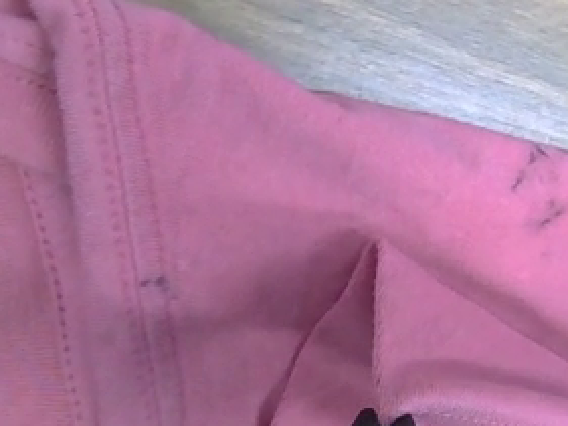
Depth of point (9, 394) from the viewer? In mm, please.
171 millimetres
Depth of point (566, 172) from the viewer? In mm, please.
192 millimetres
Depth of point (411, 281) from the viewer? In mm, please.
185 millimetres
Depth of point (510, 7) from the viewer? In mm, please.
186 millimetres
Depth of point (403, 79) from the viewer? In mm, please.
183 millimetres
